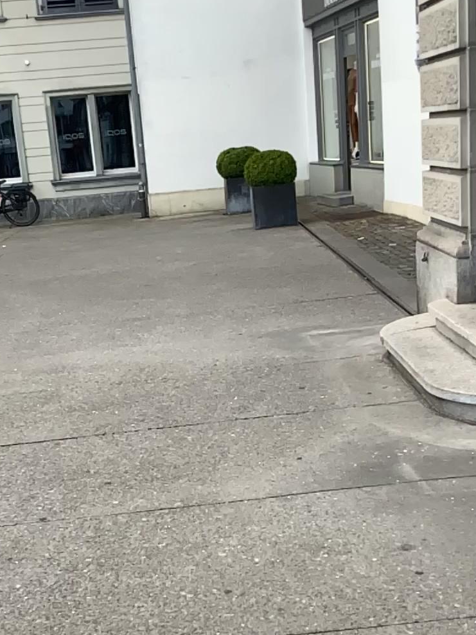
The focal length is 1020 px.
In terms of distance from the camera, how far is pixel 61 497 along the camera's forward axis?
4.24 meters

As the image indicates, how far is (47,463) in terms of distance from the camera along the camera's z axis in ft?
15.4

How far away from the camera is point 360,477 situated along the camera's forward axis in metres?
4.16

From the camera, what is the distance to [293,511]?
3856mm

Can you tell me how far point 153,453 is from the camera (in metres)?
4.69
